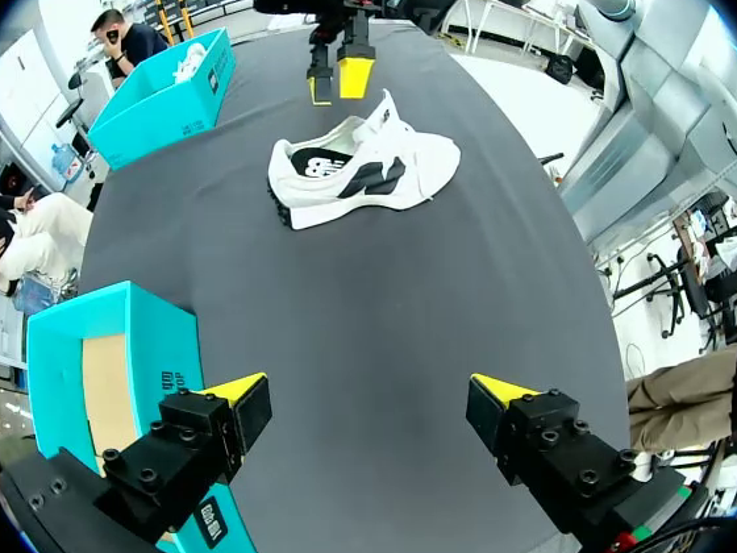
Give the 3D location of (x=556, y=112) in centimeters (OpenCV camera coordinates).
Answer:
(175.1, -152.8, 181.7)

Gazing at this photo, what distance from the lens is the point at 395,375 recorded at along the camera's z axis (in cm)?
31.7

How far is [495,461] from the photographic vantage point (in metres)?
0.28

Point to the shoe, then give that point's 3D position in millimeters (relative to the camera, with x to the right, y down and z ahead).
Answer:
(366, 173), at (-3, -129, 331)

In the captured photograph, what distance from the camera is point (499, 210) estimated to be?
1.349ft

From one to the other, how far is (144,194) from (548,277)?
741 millimetres

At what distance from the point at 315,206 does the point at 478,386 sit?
0.31 m

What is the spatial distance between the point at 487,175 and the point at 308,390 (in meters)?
0.44

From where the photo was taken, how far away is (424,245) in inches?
14.95

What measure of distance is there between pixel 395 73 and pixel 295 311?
61.0 cm

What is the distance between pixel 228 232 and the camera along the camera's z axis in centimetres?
37.3

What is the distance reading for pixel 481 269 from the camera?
14.63 inches

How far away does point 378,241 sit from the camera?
1.241ft

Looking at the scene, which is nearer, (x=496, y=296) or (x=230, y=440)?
(x=230, y=440)

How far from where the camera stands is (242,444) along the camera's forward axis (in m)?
0.07

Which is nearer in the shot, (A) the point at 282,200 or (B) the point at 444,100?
(A) the point at 282,200

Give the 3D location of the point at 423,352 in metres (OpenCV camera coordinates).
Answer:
(0.067, 0.093, 0.328)

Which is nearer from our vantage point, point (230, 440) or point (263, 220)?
point (230, 440)
